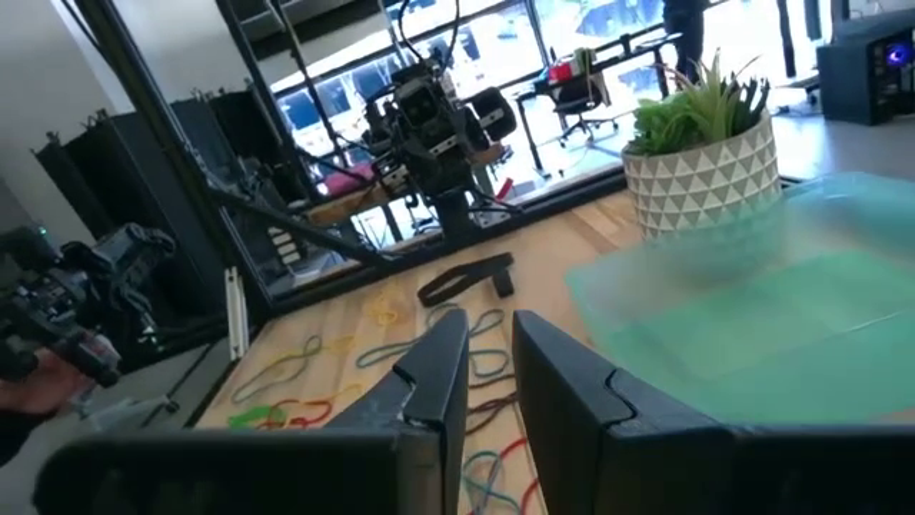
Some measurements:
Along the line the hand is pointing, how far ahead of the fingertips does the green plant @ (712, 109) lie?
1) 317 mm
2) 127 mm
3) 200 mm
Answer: 1
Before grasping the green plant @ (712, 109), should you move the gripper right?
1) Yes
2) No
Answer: 1
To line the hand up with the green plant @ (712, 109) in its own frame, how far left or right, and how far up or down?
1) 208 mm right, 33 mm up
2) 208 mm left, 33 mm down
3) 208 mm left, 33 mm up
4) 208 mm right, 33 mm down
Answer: 1
